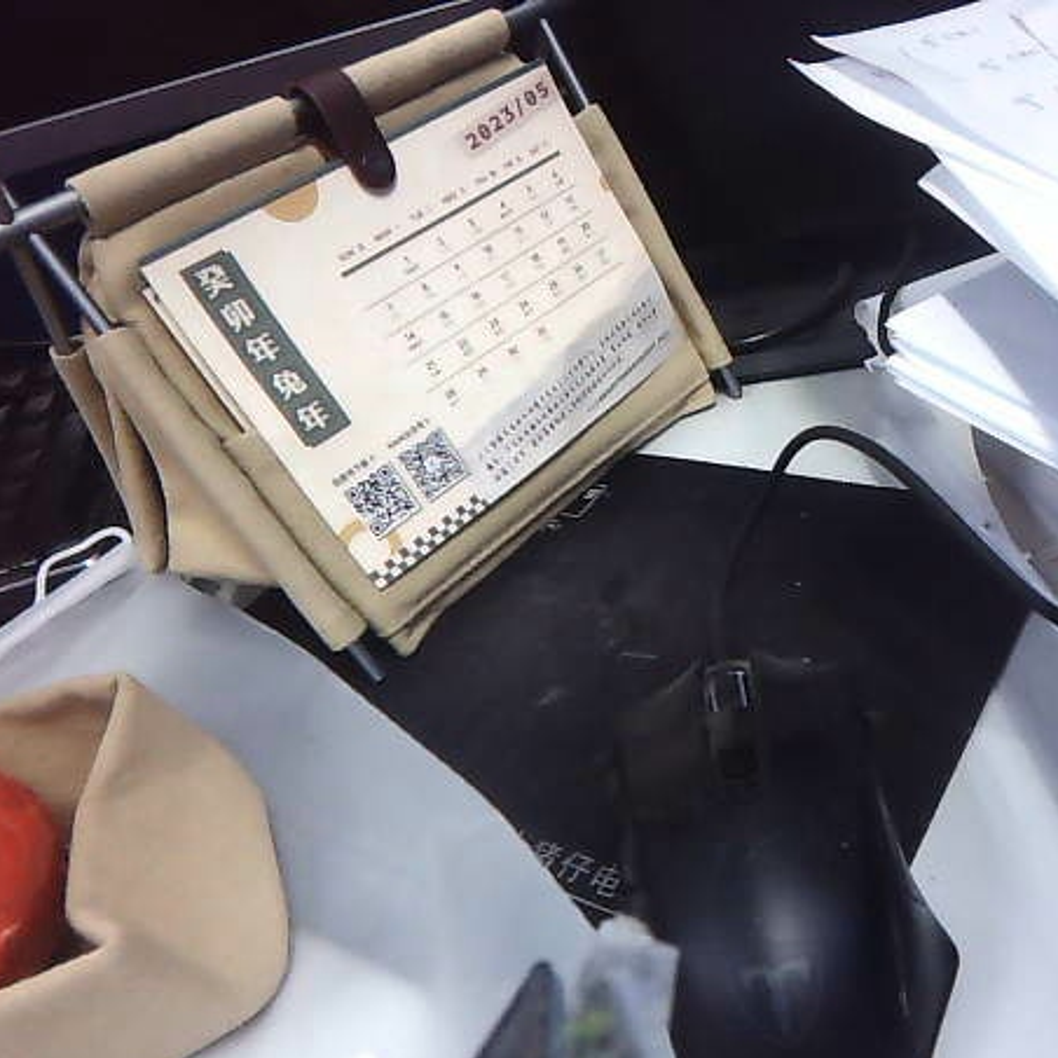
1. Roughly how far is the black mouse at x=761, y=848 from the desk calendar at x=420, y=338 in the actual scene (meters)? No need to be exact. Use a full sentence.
Measured in 3D, the distance from the black mouse at x=761, y=848 to the desk calendar at x=420, y=338 is 0.21 m.
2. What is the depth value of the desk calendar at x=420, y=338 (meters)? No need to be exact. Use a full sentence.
From where the picture was taken, the desk calendar at x=420, y=338 is about 0.34 m away.
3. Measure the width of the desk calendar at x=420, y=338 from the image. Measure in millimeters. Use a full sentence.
In reality, the desk calendar at x=420, y=338 is 111 mm wide.
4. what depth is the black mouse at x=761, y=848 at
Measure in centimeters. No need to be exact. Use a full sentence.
From the viewpoint of this photo, the black mouse at x=761, y=848 is 21 cm away.
